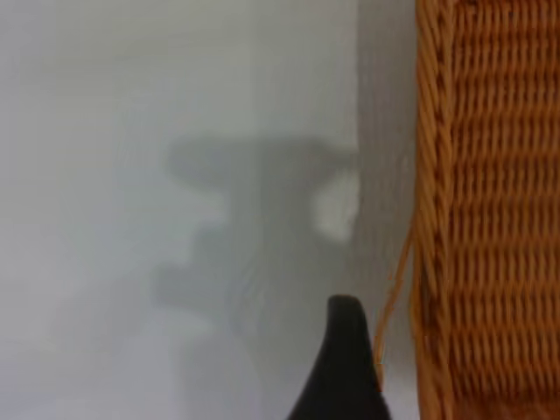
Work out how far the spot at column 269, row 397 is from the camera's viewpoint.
33.3 centimeters.
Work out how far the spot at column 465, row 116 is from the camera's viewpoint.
30.5 centimeters.
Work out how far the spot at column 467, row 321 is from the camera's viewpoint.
30.8 centimeters.
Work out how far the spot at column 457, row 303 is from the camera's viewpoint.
30.7 centimeters.
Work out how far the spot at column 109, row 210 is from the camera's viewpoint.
33.0 centimeters.
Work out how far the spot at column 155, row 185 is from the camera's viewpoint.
33.1 centimeters.
